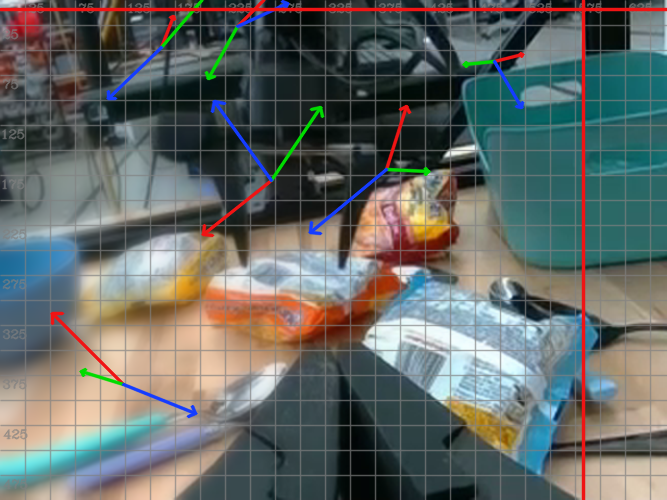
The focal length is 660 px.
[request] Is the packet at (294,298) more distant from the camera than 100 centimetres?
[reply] Nope
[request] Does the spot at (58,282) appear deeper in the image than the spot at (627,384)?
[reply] Yep
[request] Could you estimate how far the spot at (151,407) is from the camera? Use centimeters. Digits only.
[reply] 43.0
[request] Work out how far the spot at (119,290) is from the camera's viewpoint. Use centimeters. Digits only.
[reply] 56.6
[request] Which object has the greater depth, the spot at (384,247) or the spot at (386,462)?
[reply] spot at (384,247)
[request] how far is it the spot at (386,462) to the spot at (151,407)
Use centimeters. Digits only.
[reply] 38.9
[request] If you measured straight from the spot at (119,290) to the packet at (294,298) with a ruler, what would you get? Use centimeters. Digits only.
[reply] 18.7
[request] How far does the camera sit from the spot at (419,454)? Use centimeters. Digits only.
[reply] 7.0
